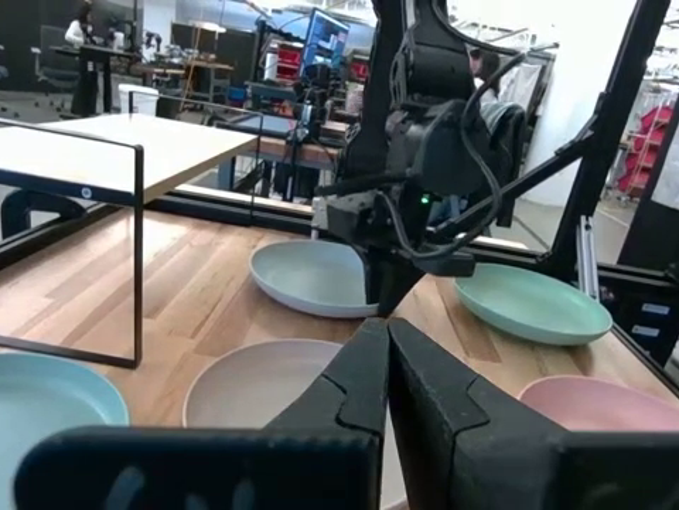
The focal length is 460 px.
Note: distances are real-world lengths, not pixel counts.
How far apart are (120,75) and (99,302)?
14.742ft

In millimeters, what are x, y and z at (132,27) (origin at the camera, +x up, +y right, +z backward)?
(1984, -1811, -4020)

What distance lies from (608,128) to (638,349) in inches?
13.32

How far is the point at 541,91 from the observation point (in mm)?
4243

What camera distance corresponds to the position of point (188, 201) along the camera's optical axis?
0.78 metres

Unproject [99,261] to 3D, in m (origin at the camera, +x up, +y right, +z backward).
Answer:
(-0.008, -0.288, -0.553)

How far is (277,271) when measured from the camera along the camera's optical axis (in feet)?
2.01

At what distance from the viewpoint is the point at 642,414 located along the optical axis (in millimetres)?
408

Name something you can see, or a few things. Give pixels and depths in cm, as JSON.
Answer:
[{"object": "beige-grey plate", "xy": [268, 380], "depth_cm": 39.3}, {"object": "pale white plate", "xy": [310, 275], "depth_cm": 61.5}]

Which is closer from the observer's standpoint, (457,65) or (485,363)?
(457,65)

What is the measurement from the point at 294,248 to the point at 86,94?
447.4 centimetres

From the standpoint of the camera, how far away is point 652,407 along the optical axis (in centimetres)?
40.7

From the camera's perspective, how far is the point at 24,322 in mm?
415

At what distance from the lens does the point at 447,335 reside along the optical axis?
1.699 feet

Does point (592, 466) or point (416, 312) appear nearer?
point (592, 466)

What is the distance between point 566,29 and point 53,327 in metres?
4.83

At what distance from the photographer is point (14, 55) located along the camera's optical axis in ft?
13.07

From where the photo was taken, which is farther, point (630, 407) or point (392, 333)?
point (630, 407)
